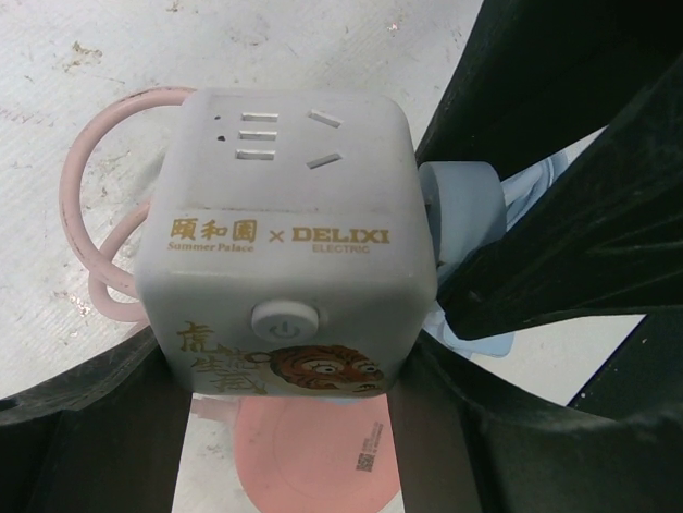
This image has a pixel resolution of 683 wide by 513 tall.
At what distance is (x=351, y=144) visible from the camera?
10.0 centimetres

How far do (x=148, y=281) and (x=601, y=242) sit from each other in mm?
81

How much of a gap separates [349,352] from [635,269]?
0.194ft

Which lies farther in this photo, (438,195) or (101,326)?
(101,326)

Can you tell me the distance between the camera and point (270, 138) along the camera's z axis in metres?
0.099

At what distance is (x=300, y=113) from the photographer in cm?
10.4

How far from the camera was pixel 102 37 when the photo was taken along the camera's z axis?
245mm

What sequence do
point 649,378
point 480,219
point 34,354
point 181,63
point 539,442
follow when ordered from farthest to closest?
point 649,378 > point 181,63 > point 34,354 > point 480,219 > point 539,442

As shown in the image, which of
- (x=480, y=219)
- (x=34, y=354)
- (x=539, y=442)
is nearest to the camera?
(x=539, y=442)

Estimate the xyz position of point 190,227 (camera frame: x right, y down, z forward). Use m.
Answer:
(-0.027, -0.005, 0.083)

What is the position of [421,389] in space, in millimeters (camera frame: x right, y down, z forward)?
(16, 26, 95)

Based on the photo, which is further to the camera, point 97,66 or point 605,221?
point 97,66

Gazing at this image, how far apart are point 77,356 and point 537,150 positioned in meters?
0.236

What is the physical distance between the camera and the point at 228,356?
98mm

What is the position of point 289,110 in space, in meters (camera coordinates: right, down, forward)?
(-0.012, -0.032, 0.105)

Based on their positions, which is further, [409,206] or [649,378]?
[649,378]

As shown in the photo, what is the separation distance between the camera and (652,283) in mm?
101

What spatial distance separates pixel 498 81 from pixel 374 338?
0.070 m

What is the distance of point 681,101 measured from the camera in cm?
6.8

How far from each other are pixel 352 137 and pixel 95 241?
196 millimetres

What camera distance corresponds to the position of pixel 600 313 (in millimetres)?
107

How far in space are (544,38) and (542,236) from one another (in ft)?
0.166

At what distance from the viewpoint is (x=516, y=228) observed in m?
0.096
